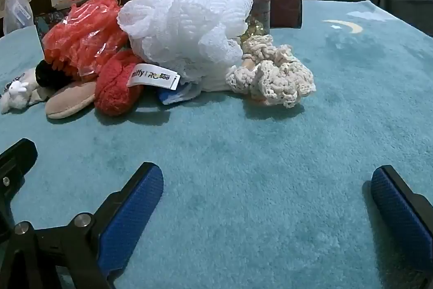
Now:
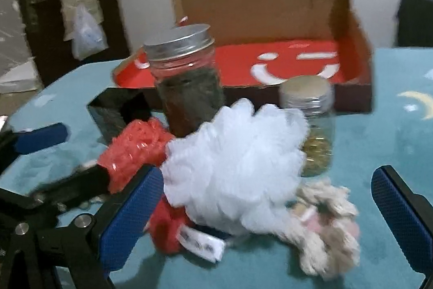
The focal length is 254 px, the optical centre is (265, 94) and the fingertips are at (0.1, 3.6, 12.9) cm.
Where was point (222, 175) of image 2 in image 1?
[181, 6]
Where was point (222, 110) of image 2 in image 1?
out of view
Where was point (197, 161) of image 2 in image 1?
[157, 2]
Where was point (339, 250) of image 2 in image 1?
[295, 76]
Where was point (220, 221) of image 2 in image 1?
[178, 48]
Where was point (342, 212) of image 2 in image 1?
[290, 59]
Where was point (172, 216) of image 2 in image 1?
[124, 65]
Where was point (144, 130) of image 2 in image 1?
[101, 2]
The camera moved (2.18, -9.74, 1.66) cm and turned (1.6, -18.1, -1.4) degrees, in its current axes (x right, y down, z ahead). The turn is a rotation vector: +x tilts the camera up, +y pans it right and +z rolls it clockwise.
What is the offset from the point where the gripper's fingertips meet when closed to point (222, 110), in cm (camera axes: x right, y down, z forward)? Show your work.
In image 1: out of view, so can't triangulate
Estimated depth ≈ 16.1 cm
Right of the camera = (x − centre x) × depth / focal length = (222 − 265) × 16.1 / 254 = -2.7 cm
Down from the camera = (y − centre y) × depth / focal length = (110 − 94) × 16.1 / 254 = 1.0 cm
Offset = (right, down, depth) − fingertips = (-2.7, 1.0, 16.1) − (0.1, 3.6, 12.9) = (-2.8, -2.6, 3.2) cm
If I closed now, would that point be between the fingertips? no
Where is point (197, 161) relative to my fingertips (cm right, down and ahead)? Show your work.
In image 1: (157, 2)
Lens distortion: too large to triangulate
Estimated depth ≈ 14.3 cm
Right of the camera ≈ -4.0 cm
Down from the camera ≈ 4.0 cm
Offset = (right, down, depth) − fingertips = (-4.0, 4.0, 14.3) − (0.1, 3.6, 12.9) = (-4.1, 0.4, 1.4) cm
If I closed now, would that point be between the fingertips? maybe
